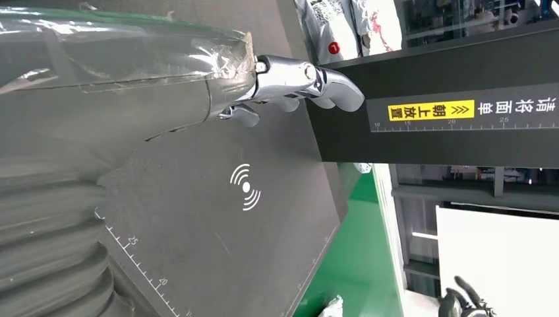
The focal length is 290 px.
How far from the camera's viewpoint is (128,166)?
0.20 meters

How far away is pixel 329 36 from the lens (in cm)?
42.8

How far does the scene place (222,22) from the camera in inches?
10.92

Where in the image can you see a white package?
[368, 23]
